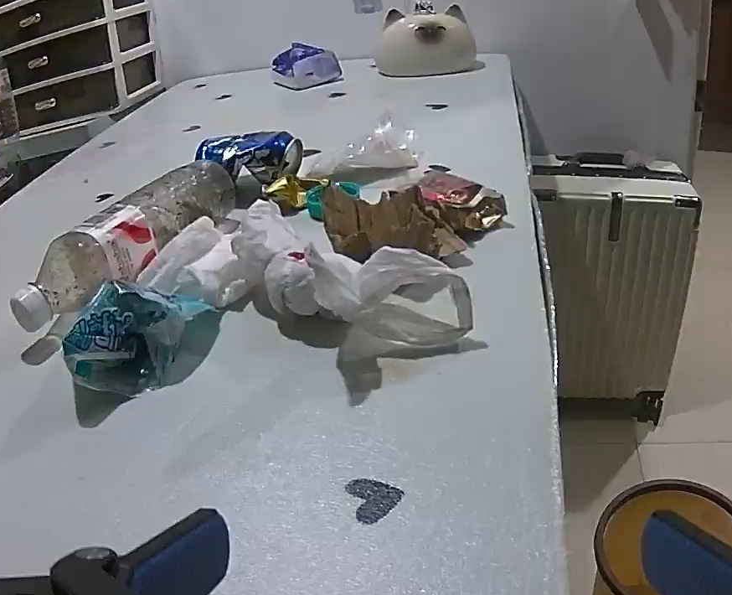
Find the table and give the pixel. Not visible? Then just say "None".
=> column 269, row 469
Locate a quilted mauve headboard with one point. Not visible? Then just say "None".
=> None
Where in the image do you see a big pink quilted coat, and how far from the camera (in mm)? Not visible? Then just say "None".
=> None
